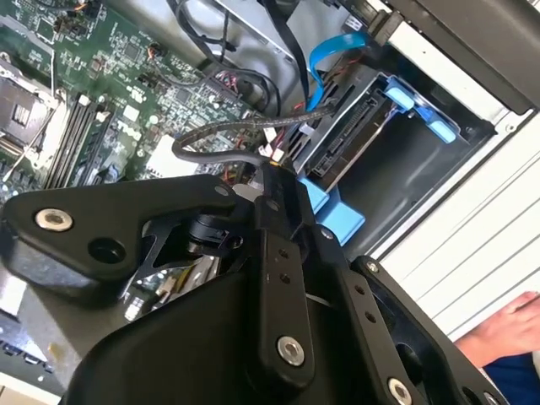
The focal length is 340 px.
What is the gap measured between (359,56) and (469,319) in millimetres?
400

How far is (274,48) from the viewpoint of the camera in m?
0.305

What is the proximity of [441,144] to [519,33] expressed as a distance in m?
0.076

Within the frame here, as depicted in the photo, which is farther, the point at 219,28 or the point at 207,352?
the point at 219,28

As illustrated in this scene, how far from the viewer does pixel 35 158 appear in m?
0.362

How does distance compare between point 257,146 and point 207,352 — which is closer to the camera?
point 207,352

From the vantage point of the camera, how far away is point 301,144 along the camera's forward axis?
0.825 ft

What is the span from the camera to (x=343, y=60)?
0.227 metres

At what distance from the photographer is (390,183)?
24.7cm

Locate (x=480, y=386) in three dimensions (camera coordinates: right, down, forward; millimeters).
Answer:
(54, 47, 84)

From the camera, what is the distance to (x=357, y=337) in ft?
0.255

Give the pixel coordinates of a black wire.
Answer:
[221,128]

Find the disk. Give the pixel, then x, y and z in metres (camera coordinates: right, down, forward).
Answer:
[351,139], at (0.049, -0.036, 0.198)

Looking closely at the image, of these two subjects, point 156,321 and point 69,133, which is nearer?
point 156,321

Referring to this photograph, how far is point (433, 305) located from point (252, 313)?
43.8 centimetres

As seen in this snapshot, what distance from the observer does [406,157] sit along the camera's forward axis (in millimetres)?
249

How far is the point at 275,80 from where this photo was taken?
32.0 cm

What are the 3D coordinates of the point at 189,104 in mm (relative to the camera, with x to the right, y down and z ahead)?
(-78, -95, 326)

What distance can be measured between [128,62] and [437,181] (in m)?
0.286
